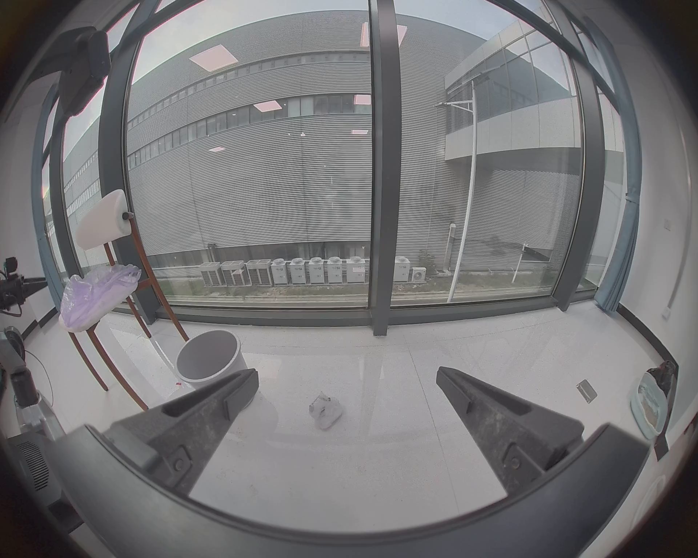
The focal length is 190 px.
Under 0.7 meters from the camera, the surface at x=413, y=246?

no

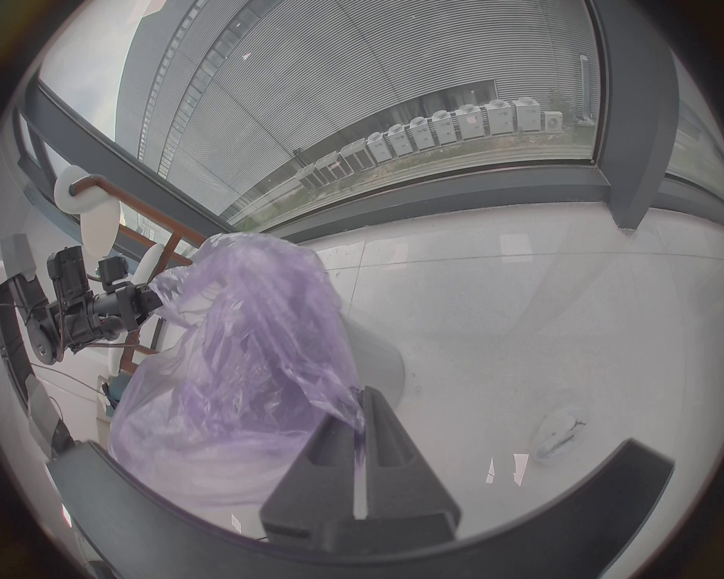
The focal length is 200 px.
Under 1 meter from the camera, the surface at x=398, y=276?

yes

